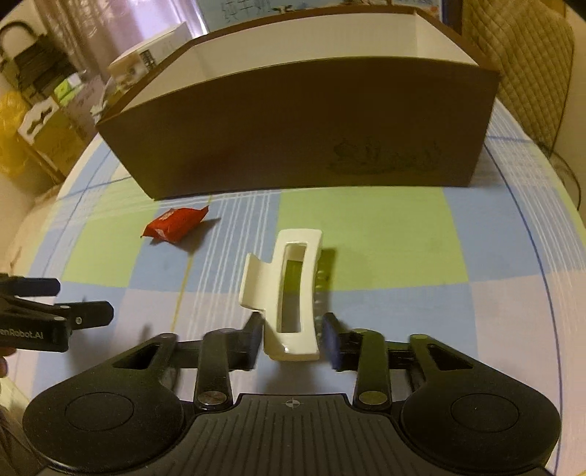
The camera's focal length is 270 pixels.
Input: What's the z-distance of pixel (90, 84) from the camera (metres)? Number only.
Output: 0.884
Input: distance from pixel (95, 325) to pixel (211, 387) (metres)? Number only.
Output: 0.155
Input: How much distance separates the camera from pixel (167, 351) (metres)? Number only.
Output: 0.078
